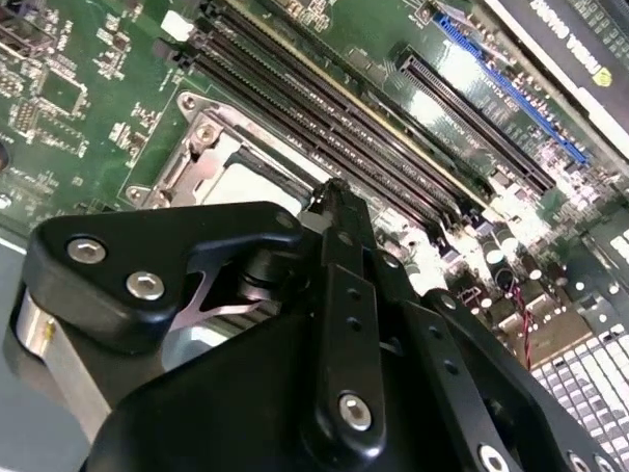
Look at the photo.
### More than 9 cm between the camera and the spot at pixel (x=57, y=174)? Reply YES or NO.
YES

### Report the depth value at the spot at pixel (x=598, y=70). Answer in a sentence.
I'd estimate 9.7 cm.

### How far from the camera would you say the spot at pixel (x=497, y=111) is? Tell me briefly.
Close to 17.3 cm.

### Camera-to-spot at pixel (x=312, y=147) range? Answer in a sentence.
The depth is 17.9 cm.

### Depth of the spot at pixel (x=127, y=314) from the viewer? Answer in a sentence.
It's roughly 6.8 cm from the lens.

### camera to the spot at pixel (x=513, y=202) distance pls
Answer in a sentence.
The depth is 19.9 cm.

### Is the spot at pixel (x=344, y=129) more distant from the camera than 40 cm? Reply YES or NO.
NO

